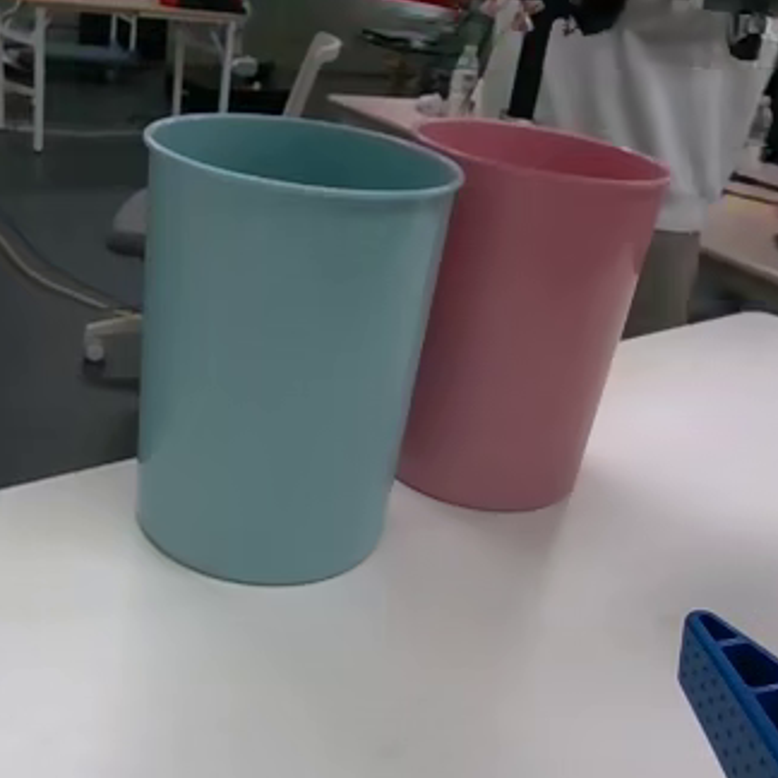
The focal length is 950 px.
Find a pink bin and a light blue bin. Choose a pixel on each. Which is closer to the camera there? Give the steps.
Pink bin: pixel (541, 267), depth ≈ 48.2 cm
Light blue bin: pixel (284, 310), depth ≈ 39.1 cm
Compare the depths: 39.1 < 48.2
Closer: light blue bin
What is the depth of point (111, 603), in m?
0.431
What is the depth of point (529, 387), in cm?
51.9
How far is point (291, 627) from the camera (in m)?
0.434
